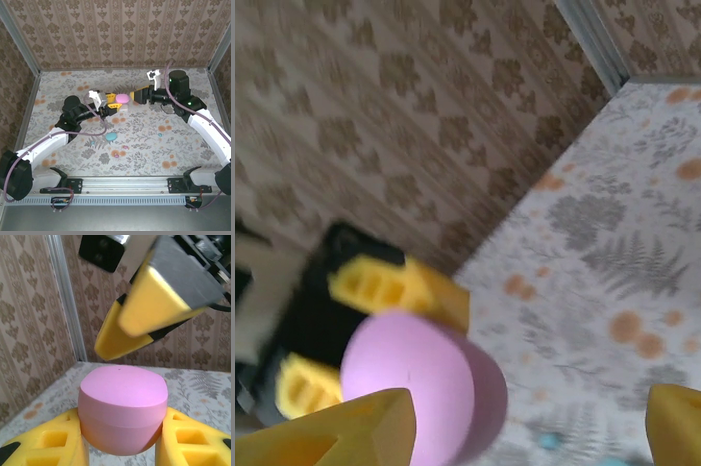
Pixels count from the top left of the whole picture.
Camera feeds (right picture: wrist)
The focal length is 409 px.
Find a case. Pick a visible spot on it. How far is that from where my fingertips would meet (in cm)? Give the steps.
Where the fingertips would meet: at (530, 404), depth ≈ 9.3 cm
Case: at (421, 391), depth ≈ 11.9 cm
Ahead = object depth - fingertip depth = 11.9 - 9.3 = 2.6 cm
Right of the fingertips ≈ -3.2 cm
Down from the fingertips ≈ 0.6 cm
Total distance = sqrt(ahead^2 + right^2 + down^2) = sqrt(2.6^2 + (-3.2)^2 + 0.6^2) = 4.2 cm
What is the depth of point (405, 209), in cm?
74.0
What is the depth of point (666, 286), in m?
0.468
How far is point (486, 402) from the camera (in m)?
0.119
